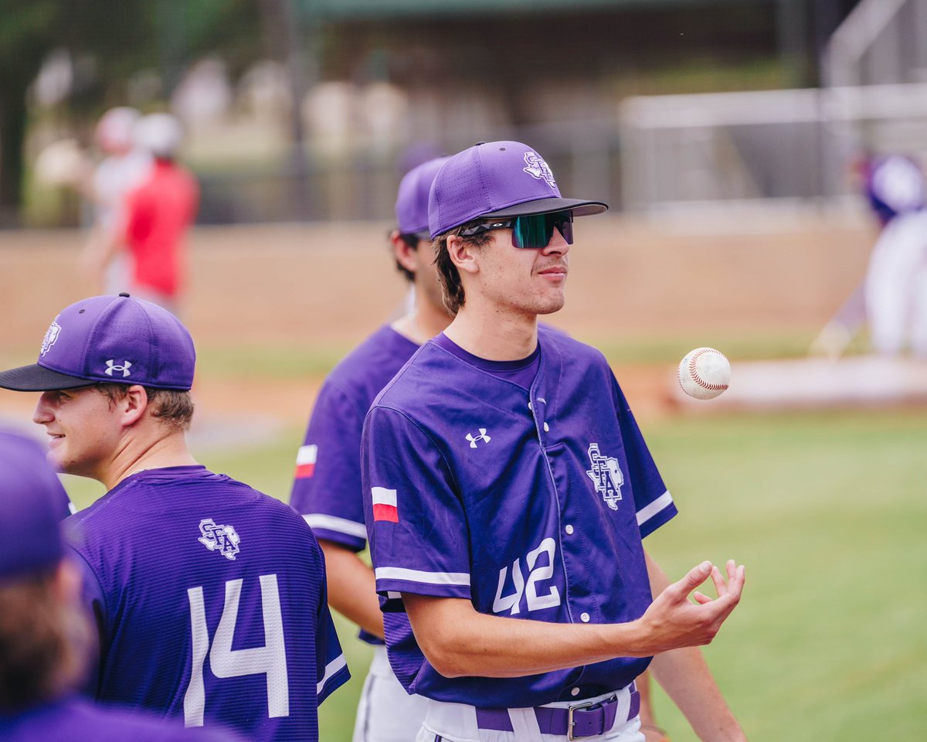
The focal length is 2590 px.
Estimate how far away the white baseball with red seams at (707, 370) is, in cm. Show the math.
Endpoints: (677, 373), (731, 373)
True span: about 13.3 cm
Span in the image = 731 - 677 = 54 px
Distance = focal length * true span / span in the image = 2590 * 13.3 / 54 = 637.9 cm
